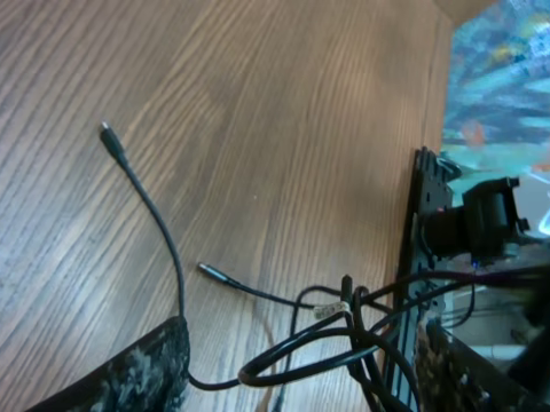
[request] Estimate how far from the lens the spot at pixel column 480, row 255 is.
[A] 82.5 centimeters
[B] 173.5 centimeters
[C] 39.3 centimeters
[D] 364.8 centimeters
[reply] C
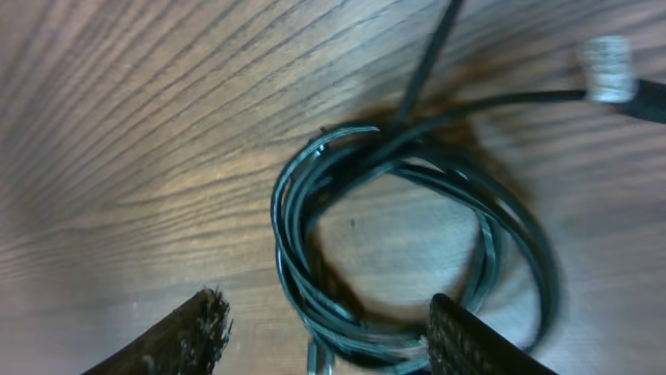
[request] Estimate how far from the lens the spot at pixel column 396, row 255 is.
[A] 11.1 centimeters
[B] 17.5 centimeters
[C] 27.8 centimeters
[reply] B
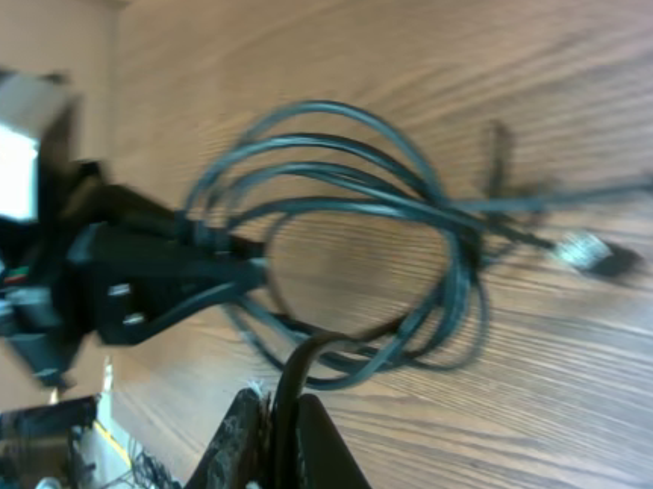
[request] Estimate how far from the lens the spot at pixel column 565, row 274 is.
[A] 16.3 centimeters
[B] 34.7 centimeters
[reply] B
